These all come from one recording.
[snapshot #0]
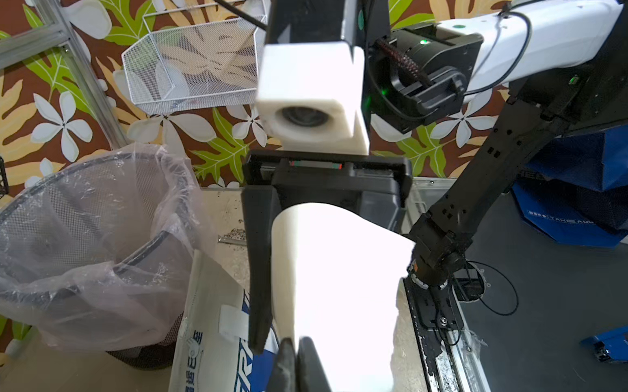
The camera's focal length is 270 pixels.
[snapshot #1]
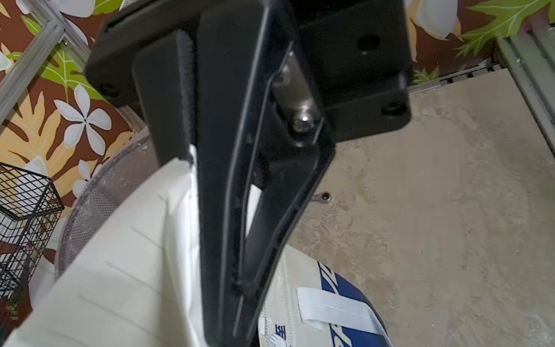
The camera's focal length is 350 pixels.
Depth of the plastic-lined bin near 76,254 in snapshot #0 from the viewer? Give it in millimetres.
Approx. 408 mm.
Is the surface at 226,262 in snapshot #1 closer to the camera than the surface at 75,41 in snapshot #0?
Yes.
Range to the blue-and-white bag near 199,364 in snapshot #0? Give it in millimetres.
Approx. 221 mm.
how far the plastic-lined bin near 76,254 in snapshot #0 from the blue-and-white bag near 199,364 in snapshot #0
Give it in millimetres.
Approx. 341 mm.
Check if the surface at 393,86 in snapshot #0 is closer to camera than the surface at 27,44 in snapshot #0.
Yes.
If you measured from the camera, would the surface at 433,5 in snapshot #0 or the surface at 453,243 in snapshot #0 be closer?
The surface at 453,243 in snapshot #0.
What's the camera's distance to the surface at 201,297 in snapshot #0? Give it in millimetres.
Approx. 252 mm.
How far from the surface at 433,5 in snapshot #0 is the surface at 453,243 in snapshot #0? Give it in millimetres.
Approx. 407 mm.
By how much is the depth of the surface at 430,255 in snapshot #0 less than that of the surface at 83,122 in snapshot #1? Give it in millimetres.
206 mm.
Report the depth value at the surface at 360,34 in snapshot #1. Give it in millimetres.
Approx. 113 mm.
